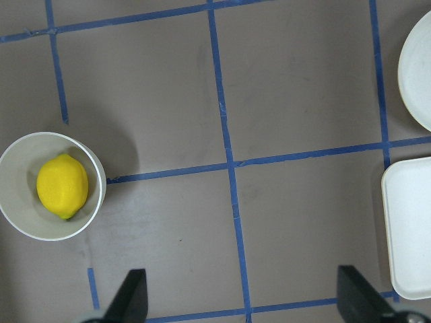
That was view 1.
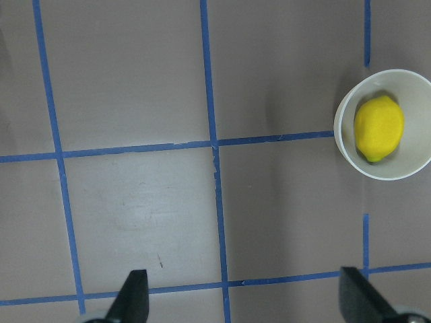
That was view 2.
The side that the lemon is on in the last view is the right.
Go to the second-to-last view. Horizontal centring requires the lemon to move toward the right.
